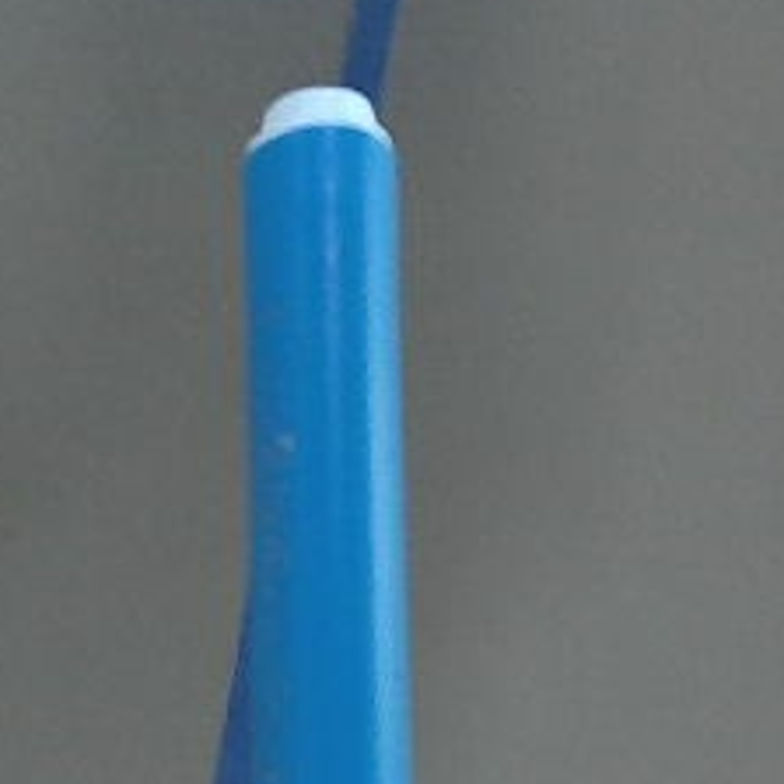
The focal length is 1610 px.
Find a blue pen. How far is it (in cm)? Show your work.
Location: (327, 614)
Opposite edges: (254, 733), (408, 730)
Size in the image = √((408 - 254)² + (733 - 730)²) = 154 px
Actual size ≈ 1.4 cm
Distance from the camera = focal length · actual size / size in the image = 1610 · 1.4 / 154 = 14.6 cm
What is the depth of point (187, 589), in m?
0.372
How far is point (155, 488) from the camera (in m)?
0.372
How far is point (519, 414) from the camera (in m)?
0.376
